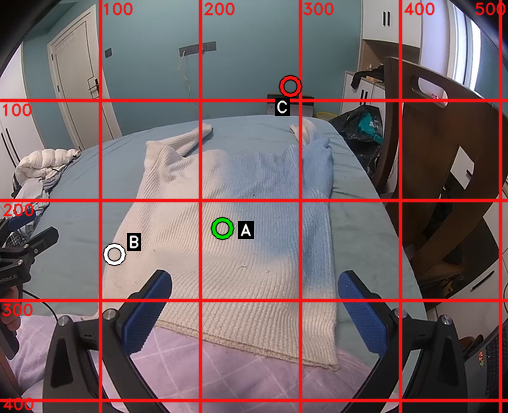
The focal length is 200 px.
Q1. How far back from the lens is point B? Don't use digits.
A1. thirty-nine centimetres

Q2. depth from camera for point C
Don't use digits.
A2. one hundred sixty centimetres

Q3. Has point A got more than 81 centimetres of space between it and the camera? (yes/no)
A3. no

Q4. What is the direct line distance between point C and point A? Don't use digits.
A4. one hundred eighty centimetres

